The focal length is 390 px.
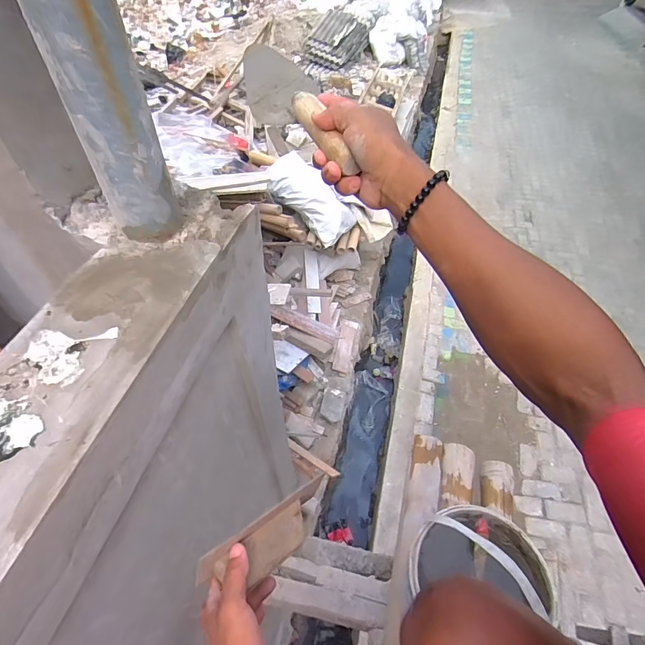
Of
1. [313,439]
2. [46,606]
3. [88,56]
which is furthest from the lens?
[313,439]

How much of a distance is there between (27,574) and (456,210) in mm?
416

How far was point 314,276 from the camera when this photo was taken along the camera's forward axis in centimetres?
242.8

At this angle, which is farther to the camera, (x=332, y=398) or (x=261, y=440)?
(x=332, y=398)

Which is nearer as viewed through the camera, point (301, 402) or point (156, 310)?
point (156, 310)

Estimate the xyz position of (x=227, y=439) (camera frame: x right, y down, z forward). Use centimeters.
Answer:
(-15.3, 18.8, 63.3)

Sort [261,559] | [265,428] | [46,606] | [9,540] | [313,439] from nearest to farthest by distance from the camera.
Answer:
[9,540] → [46,606] → [261,559] → [265,428] → [313,439]

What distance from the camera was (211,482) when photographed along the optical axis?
594 millimetres

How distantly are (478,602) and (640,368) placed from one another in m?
0.211

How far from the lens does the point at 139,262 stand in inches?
17.02

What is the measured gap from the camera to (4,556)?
257 millimetres

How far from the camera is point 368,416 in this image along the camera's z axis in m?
2.548

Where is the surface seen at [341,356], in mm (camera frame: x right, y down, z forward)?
(113, 203, 2378)

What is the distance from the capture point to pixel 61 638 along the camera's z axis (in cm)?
33.2

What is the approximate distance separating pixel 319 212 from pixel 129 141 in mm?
1964

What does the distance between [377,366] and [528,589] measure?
2354 millimetres

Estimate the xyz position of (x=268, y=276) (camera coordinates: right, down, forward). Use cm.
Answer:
(-33.2, -28.4, 243.3)

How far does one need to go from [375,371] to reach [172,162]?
1851 millimetres

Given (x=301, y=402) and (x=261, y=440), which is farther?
(x=301, y=402)

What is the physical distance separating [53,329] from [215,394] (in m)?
0.228

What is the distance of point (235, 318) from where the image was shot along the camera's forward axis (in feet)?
1.750

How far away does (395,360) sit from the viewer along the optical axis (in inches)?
110.42

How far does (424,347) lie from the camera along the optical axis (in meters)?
2.472
